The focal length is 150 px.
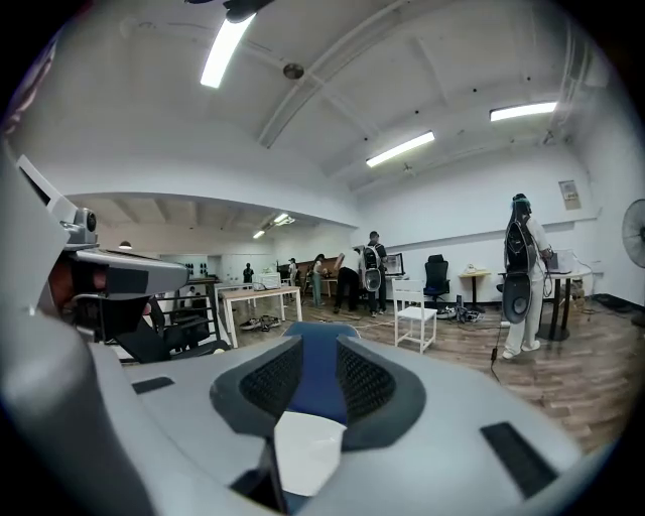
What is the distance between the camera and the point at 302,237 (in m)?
5.826

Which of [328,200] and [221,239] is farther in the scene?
[221,239]

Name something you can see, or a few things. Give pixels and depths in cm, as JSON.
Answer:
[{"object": "white chair", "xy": [415, 316], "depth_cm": 139.9}, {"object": "blue chair", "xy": [314, 379], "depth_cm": 46.0}]

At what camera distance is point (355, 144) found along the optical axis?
8.002 feet

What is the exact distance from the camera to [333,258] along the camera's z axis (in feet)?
15.828

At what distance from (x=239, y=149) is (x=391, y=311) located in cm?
405.6

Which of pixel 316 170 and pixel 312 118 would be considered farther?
pixel 316 170

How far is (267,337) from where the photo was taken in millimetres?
2078

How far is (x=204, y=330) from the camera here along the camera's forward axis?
3.853 feet

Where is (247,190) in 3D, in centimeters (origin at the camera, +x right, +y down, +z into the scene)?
(-110.3, -102.0, 202.3)

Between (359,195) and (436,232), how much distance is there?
221.7 centimetres

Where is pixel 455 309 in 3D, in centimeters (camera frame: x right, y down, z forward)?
(223.6, 84.9, 199.0)

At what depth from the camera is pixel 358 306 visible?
355.5cm

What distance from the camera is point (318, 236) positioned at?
5229 millimetres

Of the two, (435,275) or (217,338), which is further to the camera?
(435,275)

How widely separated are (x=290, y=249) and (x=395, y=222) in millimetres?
3890

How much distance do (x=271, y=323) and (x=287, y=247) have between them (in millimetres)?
3672

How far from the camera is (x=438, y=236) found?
2671mm
